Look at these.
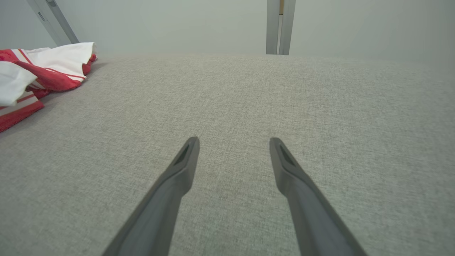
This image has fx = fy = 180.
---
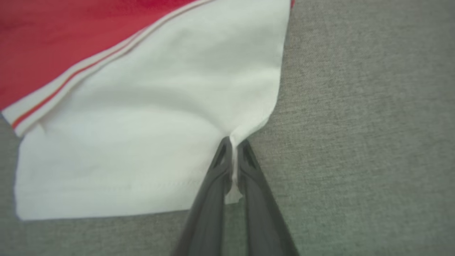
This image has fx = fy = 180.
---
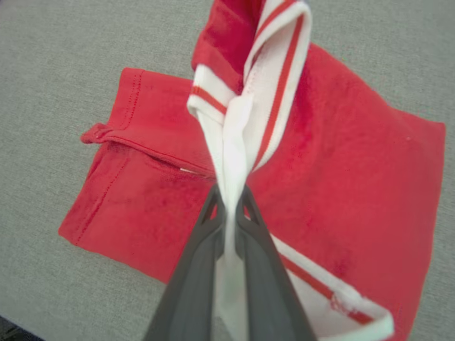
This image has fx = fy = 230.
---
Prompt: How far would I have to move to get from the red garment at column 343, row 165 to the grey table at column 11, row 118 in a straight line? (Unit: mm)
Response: 295

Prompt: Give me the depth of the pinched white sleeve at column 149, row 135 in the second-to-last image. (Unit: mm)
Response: 91

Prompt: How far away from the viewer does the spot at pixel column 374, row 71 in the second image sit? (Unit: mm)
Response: 98

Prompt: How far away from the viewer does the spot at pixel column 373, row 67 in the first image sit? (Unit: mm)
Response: 237

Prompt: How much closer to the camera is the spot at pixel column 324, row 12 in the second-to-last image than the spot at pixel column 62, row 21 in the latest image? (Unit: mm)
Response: 128

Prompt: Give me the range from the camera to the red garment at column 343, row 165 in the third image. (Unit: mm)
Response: 173

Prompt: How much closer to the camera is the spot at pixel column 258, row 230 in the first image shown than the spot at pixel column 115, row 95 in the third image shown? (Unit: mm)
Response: 99

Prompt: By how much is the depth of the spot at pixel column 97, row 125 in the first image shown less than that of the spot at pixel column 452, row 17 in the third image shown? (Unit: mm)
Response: 34

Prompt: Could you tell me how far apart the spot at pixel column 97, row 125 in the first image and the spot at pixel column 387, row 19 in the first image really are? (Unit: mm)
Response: 676

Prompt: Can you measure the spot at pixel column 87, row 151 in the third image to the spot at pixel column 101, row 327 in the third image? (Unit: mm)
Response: 143

